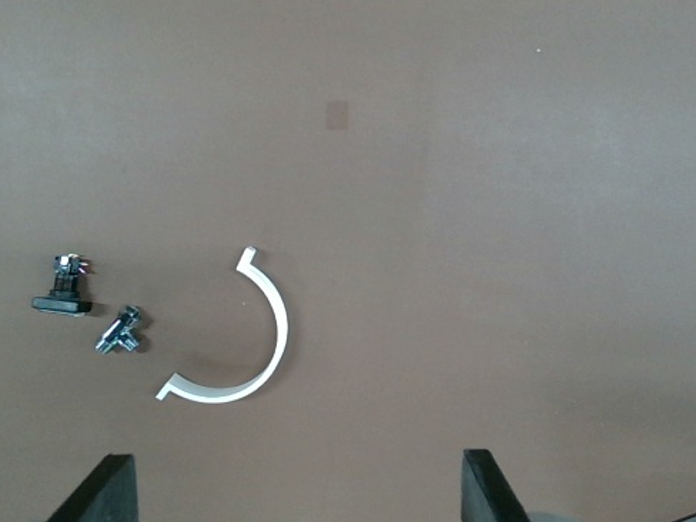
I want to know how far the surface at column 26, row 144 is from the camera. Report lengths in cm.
About 58.5 centimeters.
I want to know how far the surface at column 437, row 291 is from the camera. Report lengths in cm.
59.4 centimeters, roughly.
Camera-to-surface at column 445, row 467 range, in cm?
61.9 centimeters.
